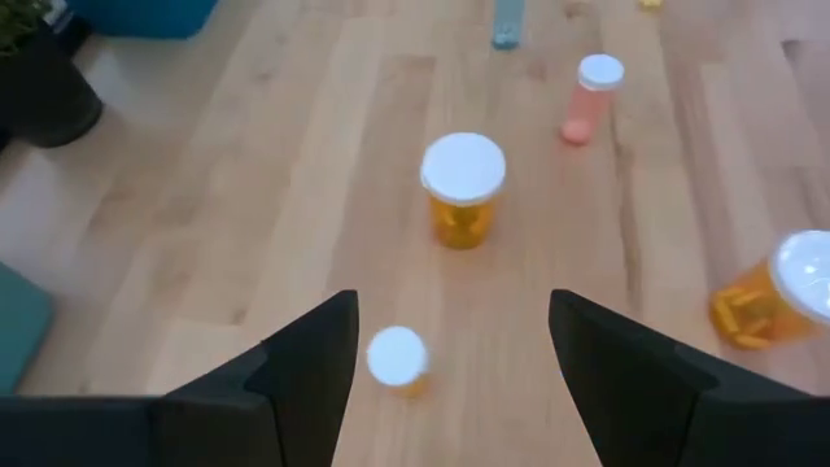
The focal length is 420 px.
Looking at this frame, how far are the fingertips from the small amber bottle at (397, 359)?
about 85 millimetres
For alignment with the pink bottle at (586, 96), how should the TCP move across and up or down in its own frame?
right 96 millimetres, up 49 millimetres
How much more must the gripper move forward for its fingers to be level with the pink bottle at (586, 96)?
about 185 millimetres
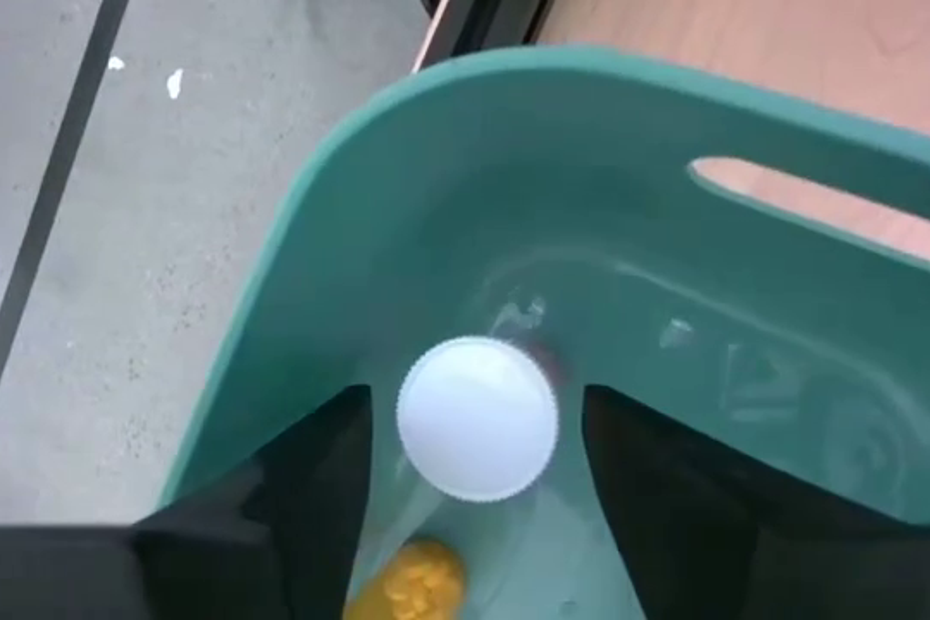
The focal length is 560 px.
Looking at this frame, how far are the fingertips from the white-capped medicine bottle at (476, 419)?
about 26 millimetres
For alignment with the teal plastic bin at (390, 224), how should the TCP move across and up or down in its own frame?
left 17 millimetres, up 38 millimetres
